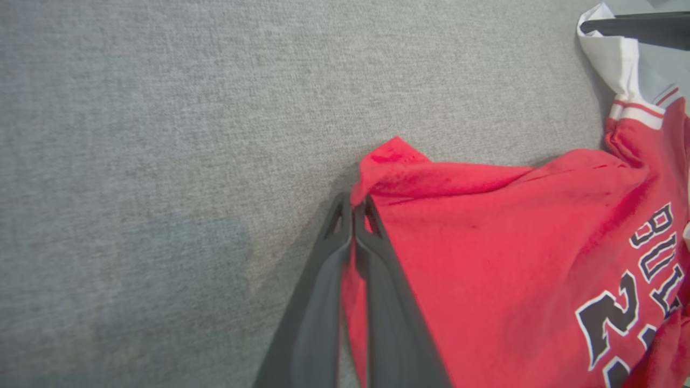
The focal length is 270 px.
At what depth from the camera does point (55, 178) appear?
0.273 ft

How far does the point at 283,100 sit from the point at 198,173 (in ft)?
0.153

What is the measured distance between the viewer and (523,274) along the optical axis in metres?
0.143

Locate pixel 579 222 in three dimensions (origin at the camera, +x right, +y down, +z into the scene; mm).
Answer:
(149, 23, 161)

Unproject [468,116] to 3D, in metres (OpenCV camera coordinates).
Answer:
(0.072, -0.040, 0.152)

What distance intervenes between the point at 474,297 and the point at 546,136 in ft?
0.403

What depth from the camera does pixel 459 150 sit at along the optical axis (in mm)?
144

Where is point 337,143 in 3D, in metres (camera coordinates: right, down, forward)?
(-0.004, -0.019, 0.120)

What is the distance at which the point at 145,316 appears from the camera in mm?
86

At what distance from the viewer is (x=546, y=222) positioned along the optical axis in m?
0.154

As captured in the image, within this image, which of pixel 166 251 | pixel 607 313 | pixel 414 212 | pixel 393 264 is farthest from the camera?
pixel 607 313

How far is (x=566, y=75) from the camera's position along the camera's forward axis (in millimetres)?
201

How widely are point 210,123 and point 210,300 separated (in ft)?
0.221

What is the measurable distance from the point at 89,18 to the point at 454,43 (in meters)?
0.181

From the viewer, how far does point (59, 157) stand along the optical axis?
0.085 meters

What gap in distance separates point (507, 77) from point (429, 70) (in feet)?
0.213

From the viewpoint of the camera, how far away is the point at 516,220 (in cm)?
14.7

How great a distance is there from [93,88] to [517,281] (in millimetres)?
212

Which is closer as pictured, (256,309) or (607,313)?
(256,309)

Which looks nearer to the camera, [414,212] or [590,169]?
[414,212]

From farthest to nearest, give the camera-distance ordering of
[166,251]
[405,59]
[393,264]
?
1. [405,59]
2. [166,251]
3. [393,264]

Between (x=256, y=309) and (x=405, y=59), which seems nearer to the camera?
(x=256, y=309)

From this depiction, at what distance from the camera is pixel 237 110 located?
0.354ft
